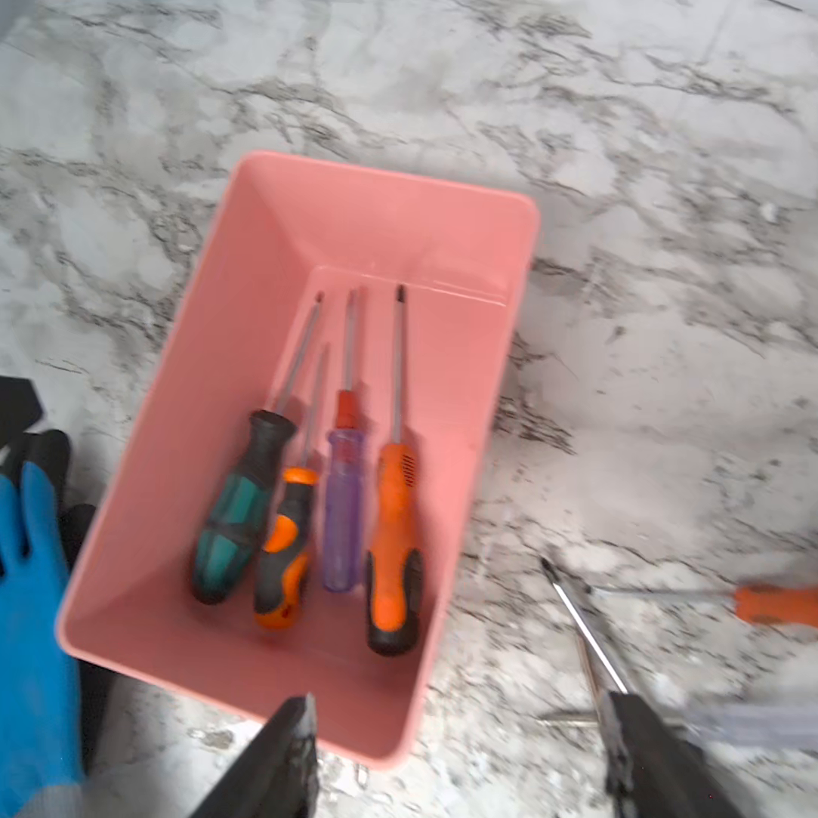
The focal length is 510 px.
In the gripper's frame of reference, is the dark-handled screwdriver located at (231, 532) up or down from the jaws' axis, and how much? You'd move 67 mm down.
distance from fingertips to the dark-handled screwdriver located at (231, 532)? Something like 198 mm.
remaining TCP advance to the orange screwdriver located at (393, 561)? About 139 mm, forward only.
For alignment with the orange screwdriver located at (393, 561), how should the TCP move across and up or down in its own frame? You'd move 29 mm left and 75 mm down.
